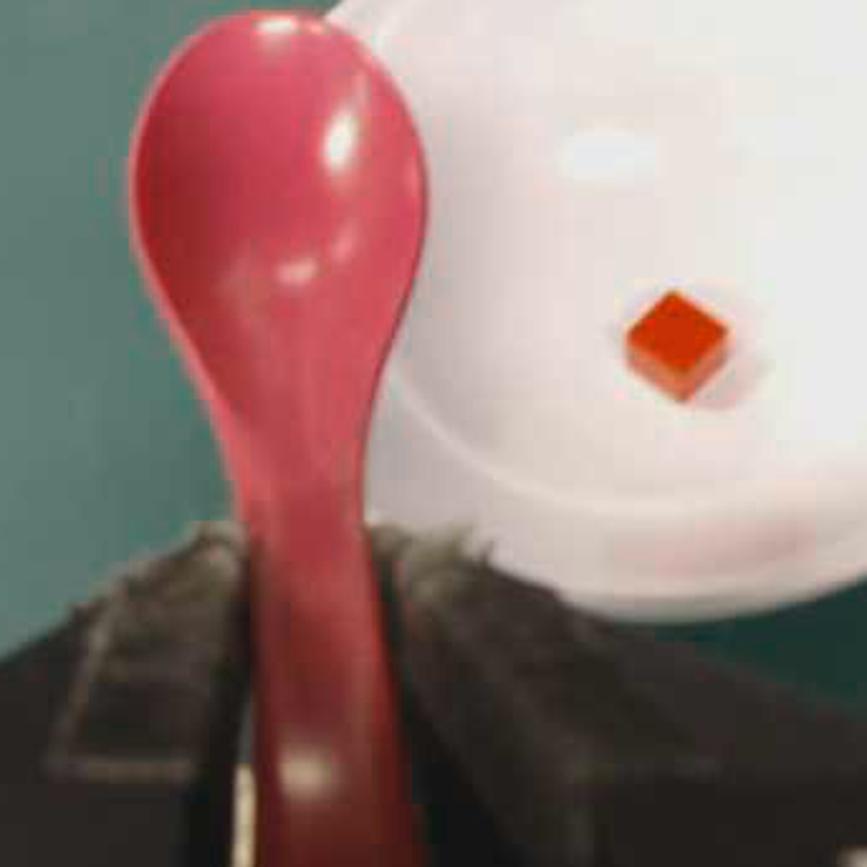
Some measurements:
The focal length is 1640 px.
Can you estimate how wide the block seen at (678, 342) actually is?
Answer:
0.7 inches.
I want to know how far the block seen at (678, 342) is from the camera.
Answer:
12.8 inches.
